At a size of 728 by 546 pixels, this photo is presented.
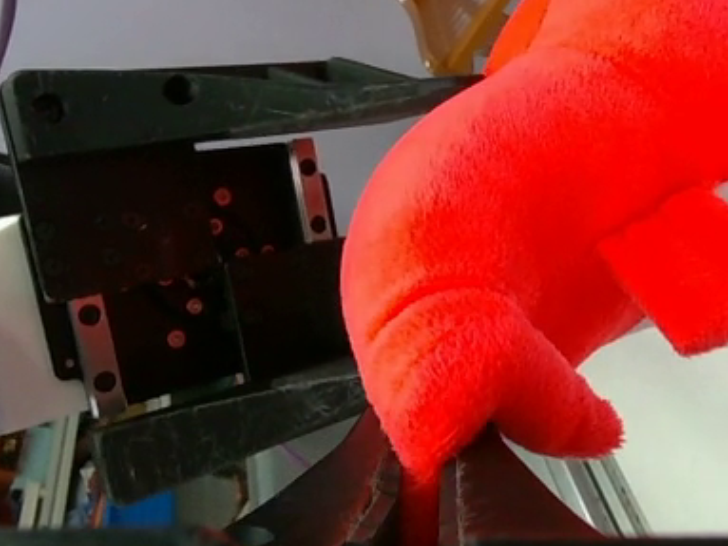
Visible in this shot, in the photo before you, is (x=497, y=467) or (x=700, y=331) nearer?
(x=497, y=467)

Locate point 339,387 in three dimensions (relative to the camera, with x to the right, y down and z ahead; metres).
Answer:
(-0.006, 0.031, 0.209)

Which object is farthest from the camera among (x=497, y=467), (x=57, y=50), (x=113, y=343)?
(x=57, y=50)

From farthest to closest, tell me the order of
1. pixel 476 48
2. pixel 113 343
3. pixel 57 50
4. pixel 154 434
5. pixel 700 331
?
pixel 57 50
pixel 476 48
pixel 113 343
pixel 154 434
pixel 700 331

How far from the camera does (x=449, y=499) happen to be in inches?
3.29

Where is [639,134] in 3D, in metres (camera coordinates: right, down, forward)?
(0.046, -0.023, 0.123)

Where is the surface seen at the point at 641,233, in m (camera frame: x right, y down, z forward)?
(0.049, -0.007, 0.127)

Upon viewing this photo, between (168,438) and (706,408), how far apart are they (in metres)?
0.364

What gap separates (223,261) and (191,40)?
61.8cm

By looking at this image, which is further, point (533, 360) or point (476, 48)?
point (476, 48)

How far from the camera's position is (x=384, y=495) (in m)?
0.086

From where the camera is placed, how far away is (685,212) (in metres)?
0.125

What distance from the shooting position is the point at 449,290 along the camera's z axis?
11.7cm

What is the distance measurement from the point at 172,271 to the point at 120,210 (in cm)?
2.3

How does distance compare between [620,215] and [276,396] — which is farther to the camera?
[276,396]

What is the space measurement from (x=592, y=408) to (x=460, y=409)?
30mm

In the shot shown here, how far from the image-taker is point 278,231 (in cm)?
25.3

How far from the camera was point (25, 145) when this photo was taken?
0.203 meters

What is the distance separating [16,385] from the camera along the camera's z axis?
220mm

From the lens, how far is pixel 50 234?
0.691 feet

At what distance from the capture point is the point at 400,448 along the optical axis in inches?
3.98

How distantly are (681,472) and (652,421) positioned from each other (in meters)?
0.042

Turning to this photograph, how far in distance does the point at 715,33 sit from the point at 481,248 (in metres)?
0.054
